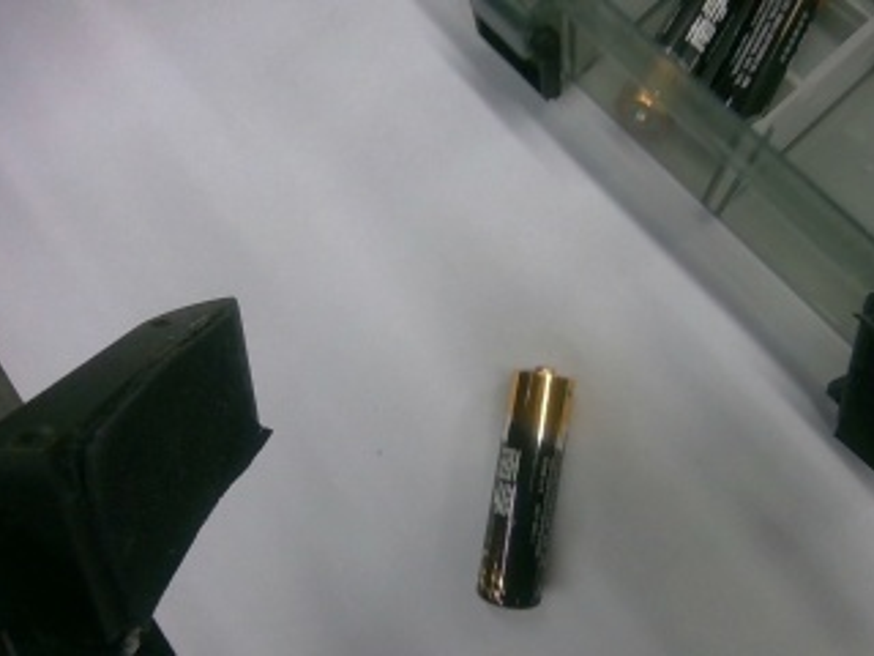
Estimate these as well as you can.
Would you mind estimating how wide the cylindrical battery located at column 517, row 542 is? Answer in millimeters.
13 mm
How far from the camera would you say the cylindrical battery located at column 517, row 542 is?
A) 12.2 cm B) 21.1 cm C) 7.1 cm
A
